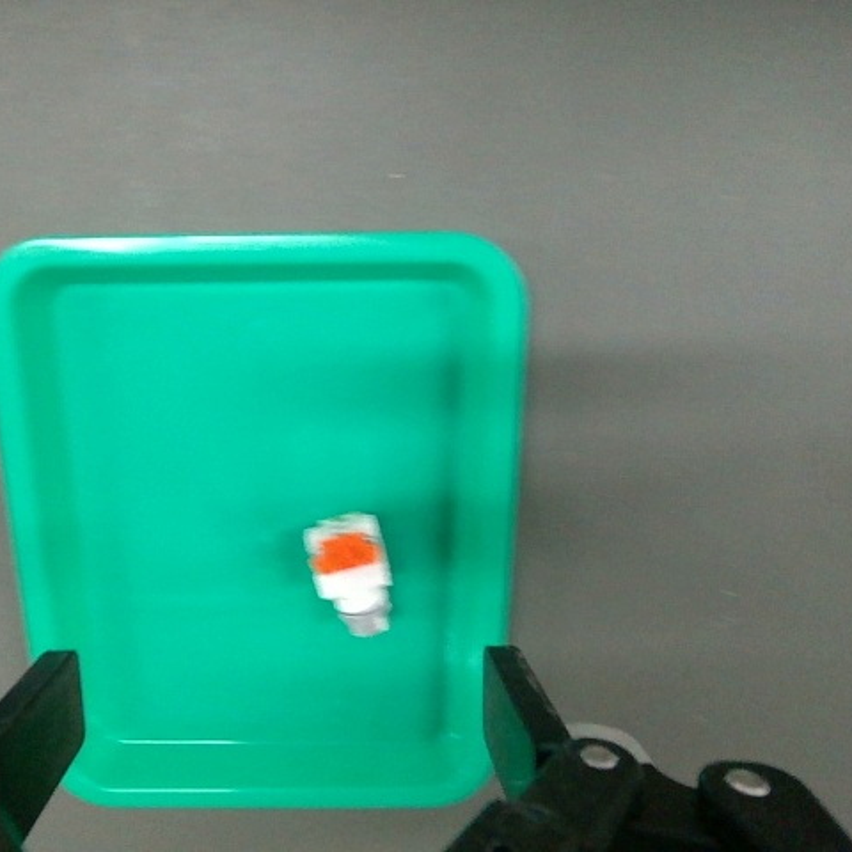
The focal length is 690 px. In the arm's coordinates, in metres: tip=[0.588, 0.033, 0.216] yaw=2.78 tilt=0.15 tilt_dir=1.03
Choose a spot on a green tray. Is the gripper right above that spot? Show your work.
Green tray: pixel (206, 394)
Spot straight below the gripper: (320, 452)
Error right in the picture ≈ -0.060 m
Error up in the picture ≈ 0.033 m
Picture right, in the arm's axes = (cos(yaw), sin(yaw)) = (cos(2.78), sin(2.78)) = (-0.935, 0.354)
Picture up, in the arm's axes = (-sin(yaw), cos(yaw)) = (-0.354, -0.935)
Move = error right · picture right + error up · picture up = -0.060 · (-0.935, 0.354) + 0.033 · (-0.354, -0.935) = (0.044, -0.052) m
Target = tip + move = (0.588, 0.033) + (0.044, -0.052) = (0.632, -0.019) m
Distance to move = √(0.044² + (-0.052)²) = 0.068 m
Lined up (within 0.02 m)? 0.068 ≥ 0.02, so no
